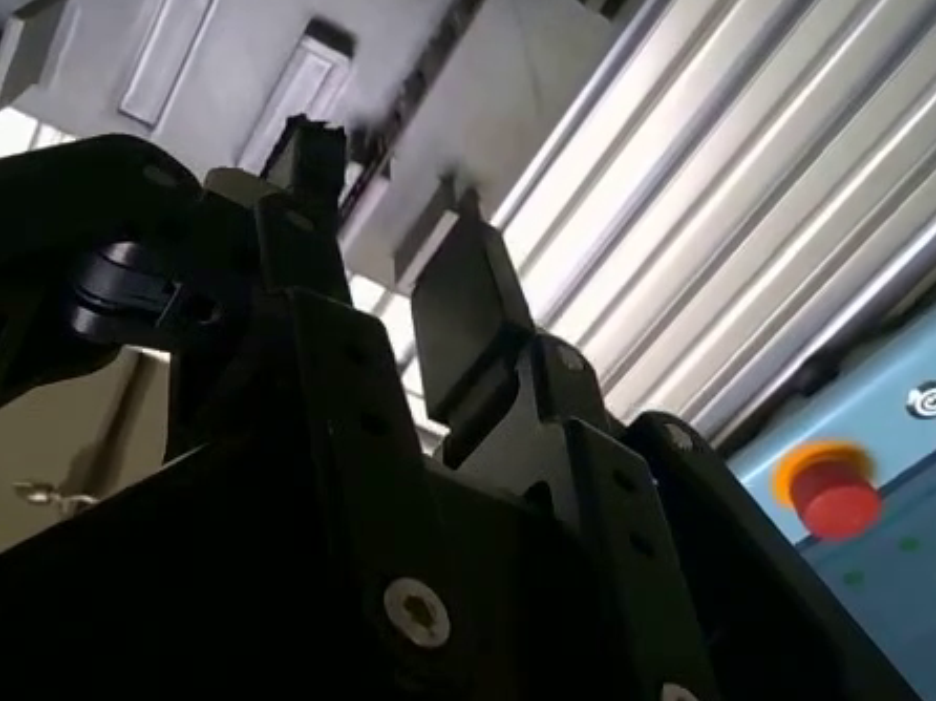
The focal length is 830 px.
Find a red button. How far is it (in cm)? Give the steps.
Location: (838, 504)
Edge pixels: (805, 521), (864, 477)
Size in pixels = √((864 - 805)² + (521 - 477)²) = 74 px
True size ≈ 2.6 cm
Distance from the camera = focal length × true size / size in pixels = 830 × 2.6 / 74 = 29.2 cm
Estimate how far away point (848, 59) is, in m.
0.274
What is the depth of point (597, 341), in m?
0.332
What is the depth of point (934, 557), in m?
0.346
